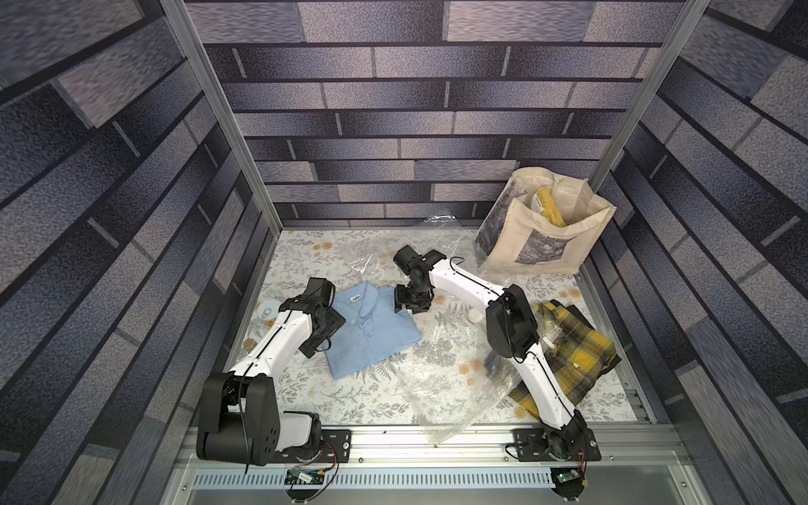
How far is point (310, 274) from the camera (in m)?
1.093
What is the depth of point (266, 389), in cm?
42.6
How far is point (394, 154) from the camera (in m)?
1.028
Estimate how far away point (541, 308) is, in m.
0.932
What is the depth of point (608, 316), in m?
1.042
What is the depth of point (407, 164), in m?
1.057
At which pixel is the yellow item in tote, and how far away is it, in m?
(541, 203), 0.991 m
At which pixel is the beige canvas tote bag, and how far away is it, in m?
(532, 220), 0.891 m
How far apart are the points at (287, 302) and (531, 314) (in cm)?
50.9
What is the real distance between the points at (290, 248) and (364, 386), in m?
0.604
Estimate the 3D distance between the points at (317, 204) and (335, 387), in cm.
67.7
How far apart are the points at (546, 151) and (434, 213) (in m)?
0.448
